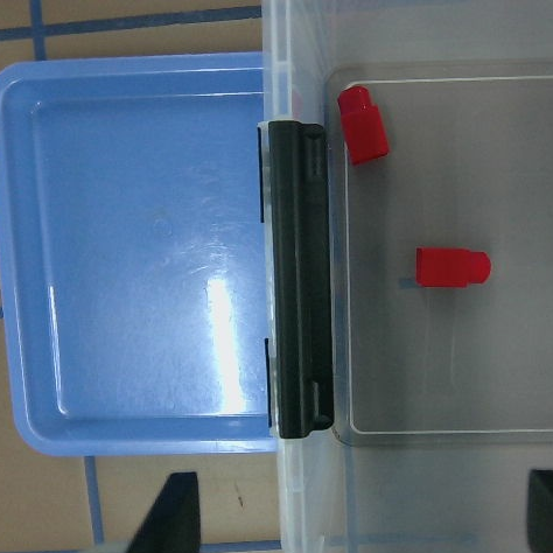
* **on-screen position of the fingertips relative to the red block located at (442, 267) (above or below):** below
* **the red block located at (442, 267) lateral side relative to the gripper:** right
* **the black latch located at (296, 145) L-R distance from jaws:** left: 1 in
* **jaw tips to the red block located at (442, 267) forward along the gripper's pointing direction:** 11 in
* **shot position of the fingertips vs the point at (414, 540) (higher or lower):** higher
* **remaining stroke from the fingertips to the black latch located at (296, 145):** 6 in
